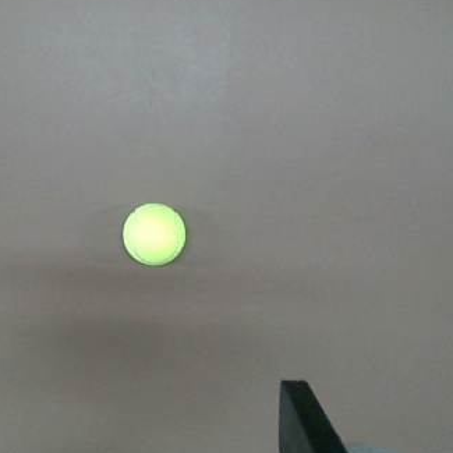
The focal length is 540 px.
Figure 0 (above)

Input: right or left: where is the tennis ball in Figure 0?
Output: left
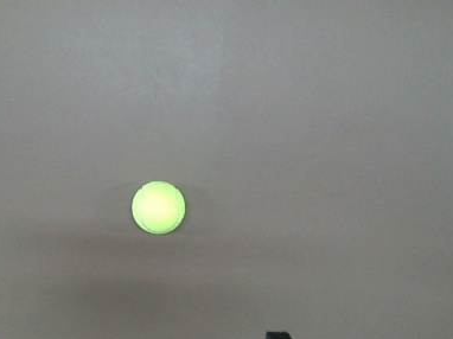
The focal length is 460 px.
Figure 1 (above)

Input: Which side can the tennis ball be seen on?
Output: left
